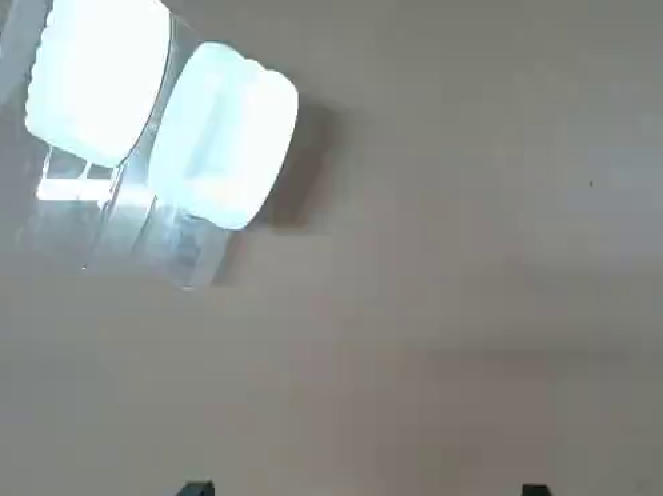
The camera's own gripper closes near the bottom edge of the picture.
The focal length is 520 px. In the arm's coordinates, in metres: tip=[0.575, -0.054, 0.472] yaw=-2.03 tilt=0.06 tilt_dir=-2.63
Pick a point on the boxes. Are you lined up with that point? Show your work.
Boxes: pixel (224, 131)
Spot straight below the gripper: (380, 305)
Gap right in the image ≈ -0.141 m
Gap up in the image ≈ 0.178 m
Image right, in the arm's axes = (cos(yaw), sin(yaw)) = (cos(-2.03), sin(-2.03)) = (-0.443, -0.896)
Image up, in the arm's axes = (-sin(yaw), cos(yaw)) = (0.896, -0.443)
Move = gap right · image right + gap up · image up = -0.141 · (-0.443, -0.896) + 0.178 · (0.896, -0.443) = (0.222, 0.047) m
New position = tip + move = (0.575, -0.054) + (0.222, 0.047) = (0.797, -0.007) m
Distance to move = √(0.222² + 0.047²) = 0.227 m
Lined up (within 0.02 m)? 0.227 ≥ 0.02, so no
